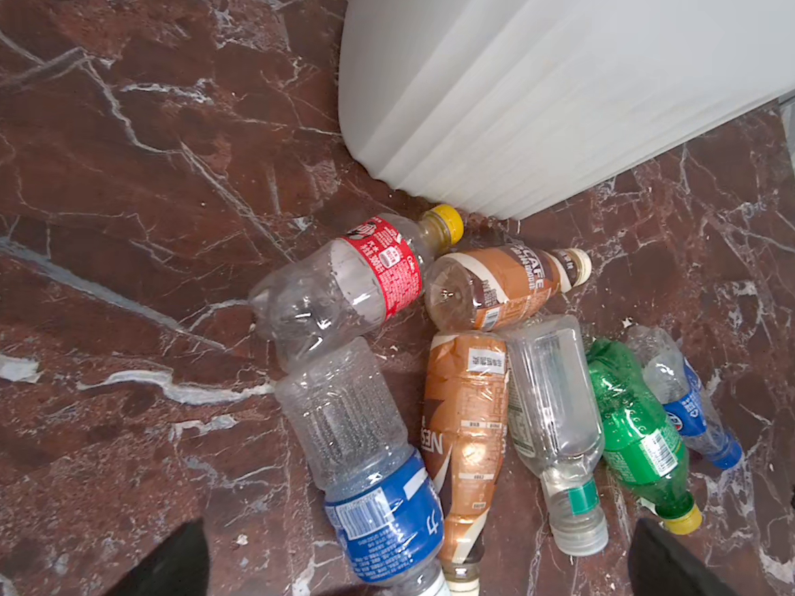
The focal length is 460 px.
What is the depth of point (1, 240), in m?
0.26
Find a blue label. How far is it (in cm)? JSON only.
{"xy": [386, 522], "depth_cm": 25.0}
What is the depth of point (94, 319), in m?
0.27
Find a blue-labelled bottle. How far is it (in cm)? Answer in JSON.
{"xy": [336, 400], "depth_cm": 25.5}
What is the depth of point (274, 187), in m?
0.33
